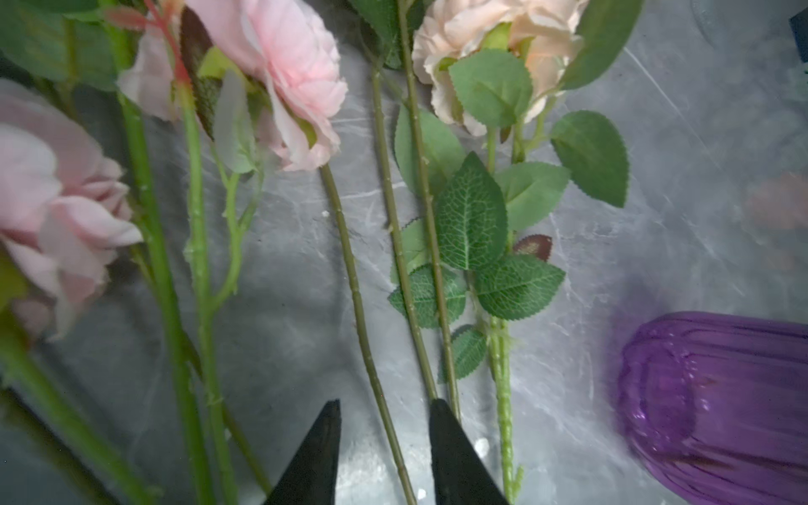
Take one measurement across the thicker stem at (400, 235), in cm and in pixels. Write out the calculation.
Real size: about 16.3 cm
Opposite edges: (371, 71), (428, 395)
Size in pixels = sqrt((428 - 371)^2 + (395 - 71)^2) = 329 px
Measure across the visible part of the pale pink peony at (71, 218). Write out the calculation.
Real size: about 5.0 cm
Opposite edges: (71, 120), (71, 325)
Size in pixels = 325 - 120 = 205 px
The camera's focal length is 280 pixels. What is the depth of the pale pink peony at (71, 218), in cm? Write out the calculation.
Depth = focal length * real size / size in pixels = 280 * 5.0 / 205 = 6.8 cm
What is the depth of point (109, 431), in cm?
9.9
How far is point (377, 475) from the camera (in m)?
0.126
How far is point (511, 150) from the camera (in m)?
0.175
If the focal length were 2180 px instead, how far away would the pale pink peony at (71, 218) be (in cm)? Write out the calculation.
Depth = focal length * real size / size in pixels = 2180 * 5.0 / 205 = 53.2 cm
